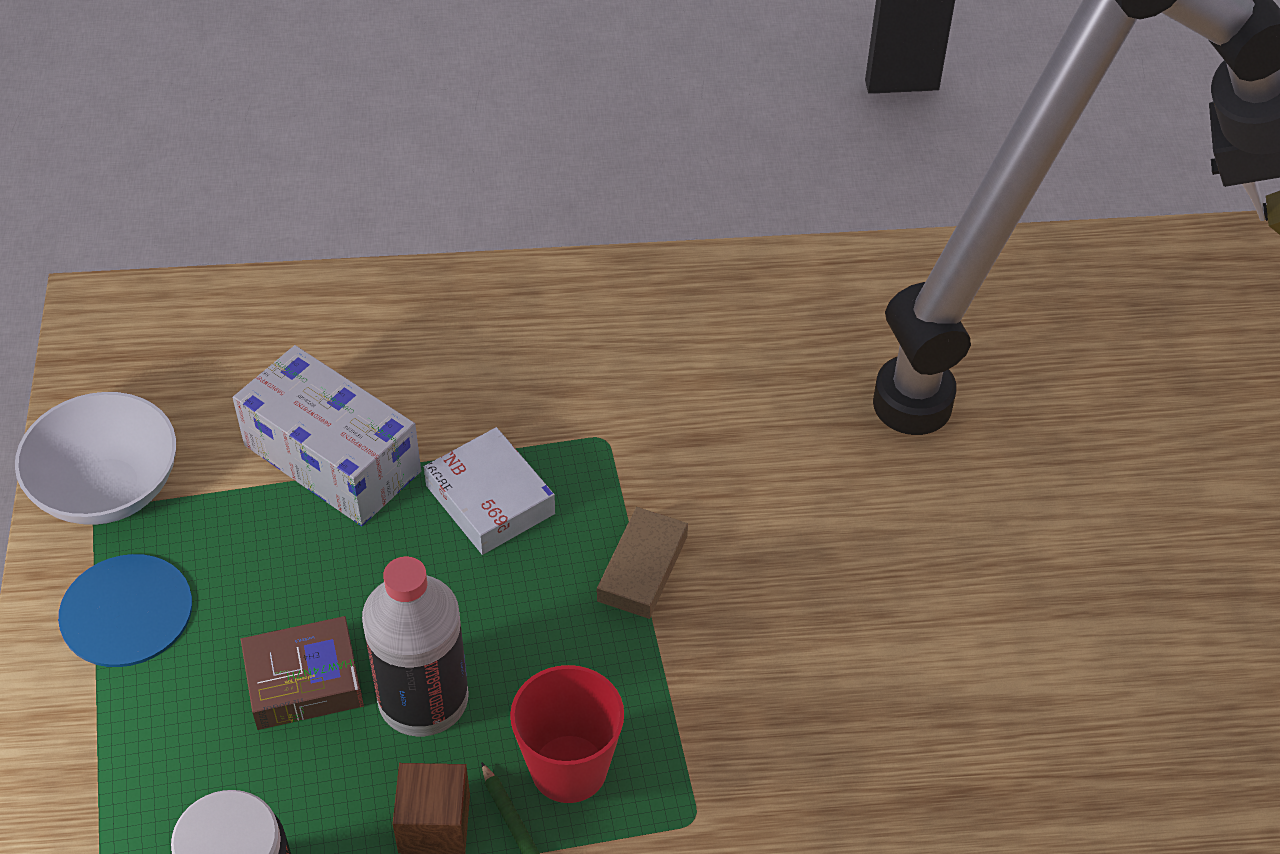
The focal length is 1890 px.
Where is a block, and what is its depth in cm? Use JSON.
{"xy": [431, 808], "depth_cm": 134.4}
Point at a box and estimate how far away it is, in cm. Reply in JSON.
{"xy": [489, 490], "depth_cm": 154.7}
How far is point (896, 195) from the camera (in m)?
2.775
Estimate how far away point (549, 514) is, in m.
1.562
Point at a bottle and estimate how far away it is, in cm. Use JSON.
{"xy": [415, 650], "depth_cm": 134.4}
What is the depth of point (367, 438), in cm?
153.1
